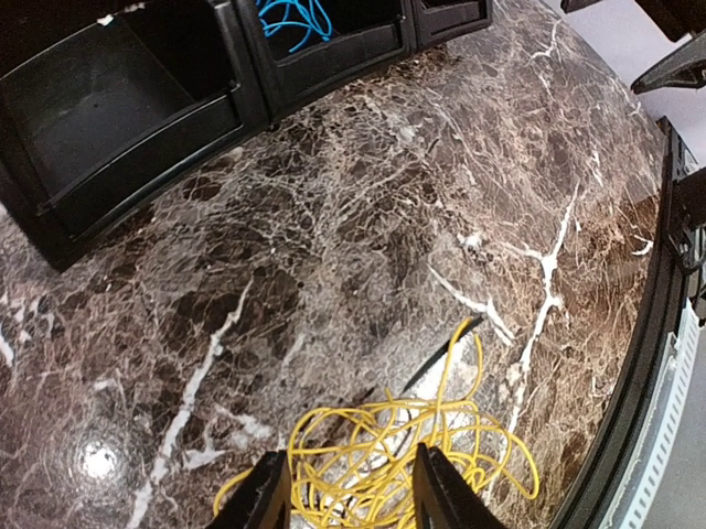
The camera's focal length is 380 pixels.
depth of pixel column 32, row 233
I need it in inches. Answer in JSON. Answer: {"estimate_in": 4.4}
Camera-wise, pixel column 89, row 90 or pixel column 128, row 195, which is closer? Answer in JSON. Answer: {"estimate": "pixel column 128, row 195"}
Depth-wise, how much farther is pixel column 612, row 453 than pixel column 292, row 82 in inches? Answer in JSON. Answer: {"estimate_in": 1.7}
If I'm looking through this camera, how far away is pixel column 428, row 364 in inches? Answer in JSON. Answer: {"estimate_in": 7.5}
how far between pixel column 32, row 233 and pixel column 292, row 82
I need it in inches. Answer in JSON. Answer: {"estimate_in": 5.4}
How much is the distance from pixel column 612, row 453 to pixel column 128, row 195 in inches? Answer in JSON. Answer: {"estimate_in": 13.7}
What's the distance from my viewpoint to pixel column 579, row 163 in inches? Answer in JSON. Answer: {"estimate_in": 11.3}
